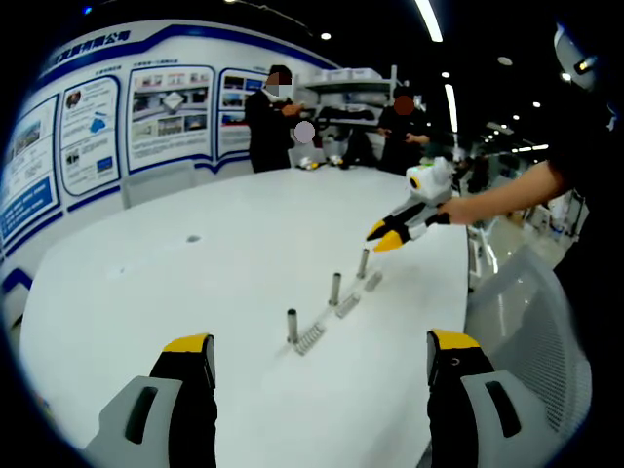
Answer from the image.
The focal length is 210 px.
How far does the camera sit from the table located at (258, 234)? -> 507 millimeters from the camera.
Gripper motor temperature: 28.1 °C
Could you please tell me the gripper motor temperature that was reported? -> The reported gripper motor temperature is 28.1 °C.
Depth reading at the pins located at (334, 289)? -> Around 298 millimeters.
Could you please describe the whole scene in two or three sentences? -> A large white table holds three upright metal pins with coiled springs lying beside them, and a person on the right reaches over them with a hand-held gripper that has yellow and black tips. Two gripper fingers with yellow tips show at the bottom of the view. In the background, people in dark clothes stand near shelves and a wall covered with blue and white display panels.
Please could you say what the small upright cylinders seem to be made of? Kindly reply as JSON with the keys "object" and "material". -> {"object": "small upright cylinders", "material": "metal"}
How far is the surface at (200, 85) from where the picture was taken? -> Depth: 1428 millimeters.
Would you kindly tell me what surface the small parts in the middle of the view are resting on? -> A white tabletop.
